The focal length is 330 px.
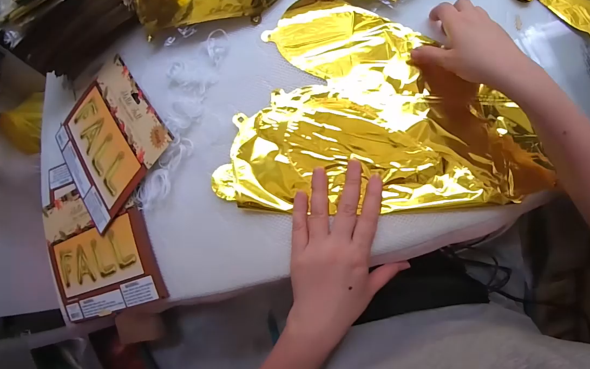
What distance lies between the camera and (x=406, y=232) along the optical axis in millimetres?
338

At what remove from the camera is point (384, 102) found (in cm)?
35.5

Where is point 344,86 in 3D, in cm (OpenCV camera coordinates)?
(5.4, -11.1, 36.6)

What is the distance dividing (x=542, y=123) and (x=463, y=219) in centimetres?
13.3

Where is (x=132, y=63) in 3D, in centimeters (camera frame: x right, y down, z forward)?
(-24.3, -16.1, 41.5)

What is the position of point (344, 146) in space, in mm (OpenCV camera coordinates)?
(53, -41, 357)

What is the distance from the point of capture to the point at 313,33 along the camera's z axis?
380 millimetres

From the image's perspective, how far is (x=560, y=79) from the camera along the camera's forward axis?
0.322 m

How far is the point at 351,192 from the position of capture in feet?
1.121

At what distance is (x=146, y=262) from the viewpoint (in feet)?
1.202

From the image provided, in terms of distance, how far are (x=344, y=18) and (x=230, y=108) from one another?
178mm

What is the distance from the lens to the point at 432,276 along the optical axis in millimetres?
452

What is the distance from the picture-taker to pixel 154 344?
0.955 m

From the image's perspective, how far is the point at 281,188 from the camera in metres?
0.359
